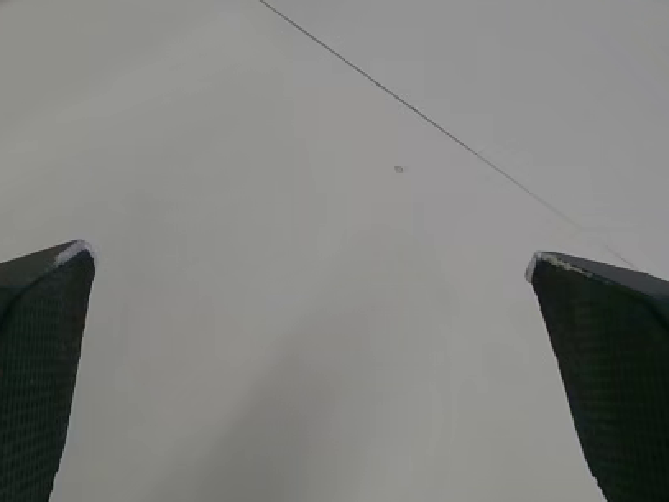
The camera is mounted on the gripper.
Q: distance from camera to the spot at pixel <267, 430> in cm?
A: 16.7 centimetres.
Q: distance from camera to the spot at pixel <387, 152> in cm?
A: 26.1 centimetres.
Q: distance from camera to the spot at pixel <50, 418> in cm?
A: 7.9 centimetres.
